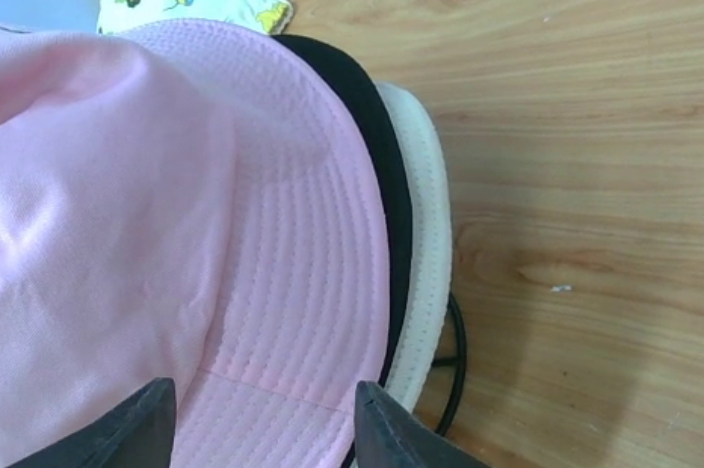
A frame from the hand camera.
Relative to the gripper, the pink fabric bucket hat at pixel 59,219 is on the left.
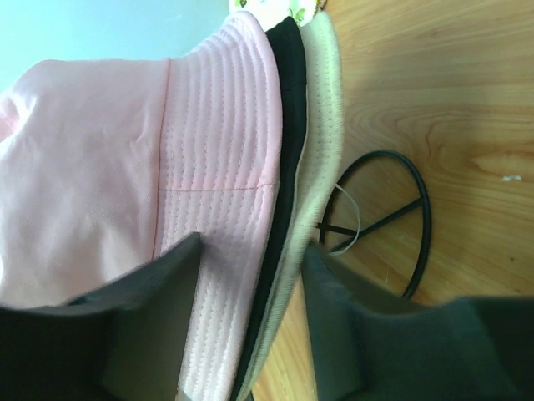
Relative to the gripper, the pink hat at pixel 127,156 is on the left.
